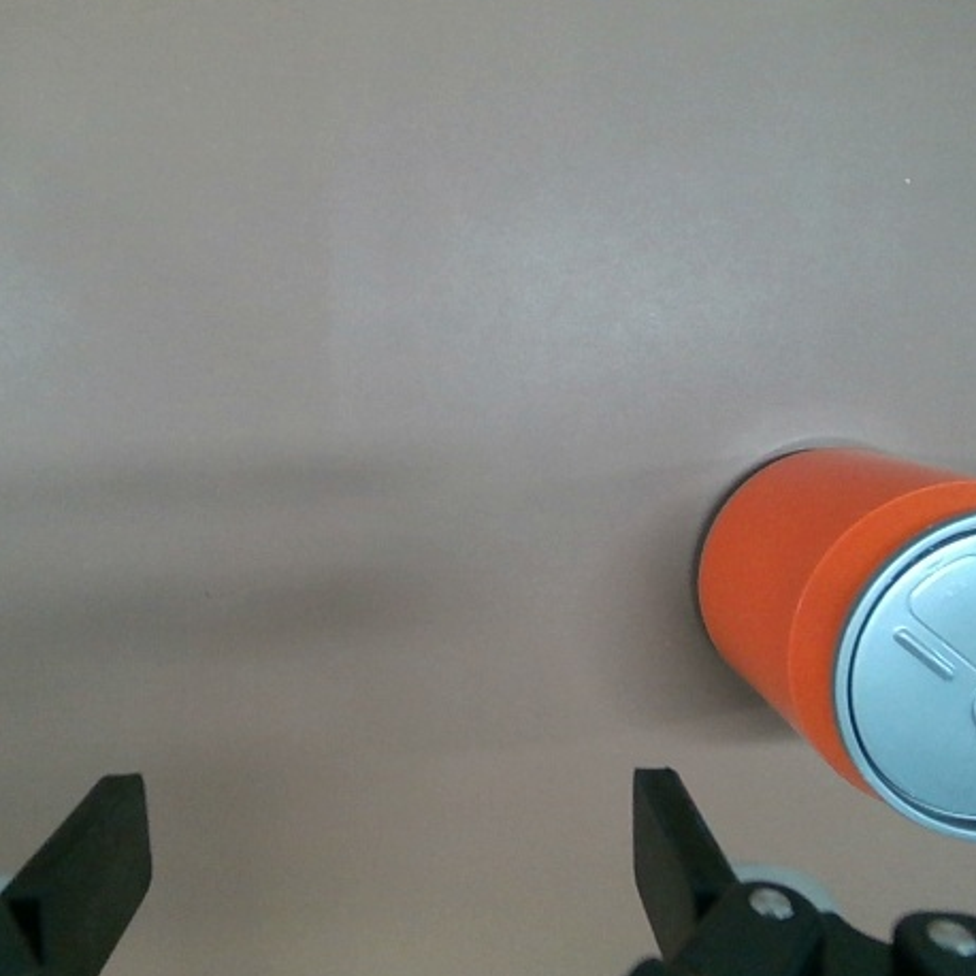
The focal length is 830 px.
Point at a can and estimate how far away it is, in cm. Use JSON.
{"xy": [921, 612], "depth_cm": 38.1}
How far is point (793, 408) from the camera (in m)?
0.567
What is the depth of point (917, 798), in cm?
39.4
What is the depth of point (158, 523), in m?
0.585
